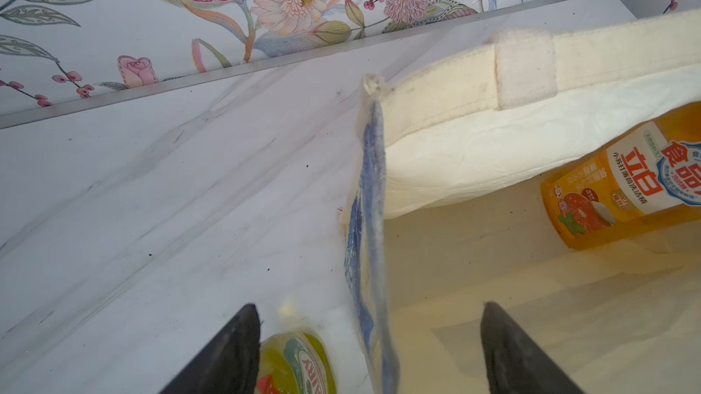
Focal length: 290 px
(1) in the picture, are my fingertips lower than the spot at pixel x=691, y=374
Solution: No
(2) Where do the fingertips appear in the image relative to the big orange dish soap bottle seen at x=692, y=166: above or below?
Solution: Below
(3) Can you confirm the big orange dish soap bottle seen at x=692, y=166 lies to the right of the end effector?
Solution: Yes
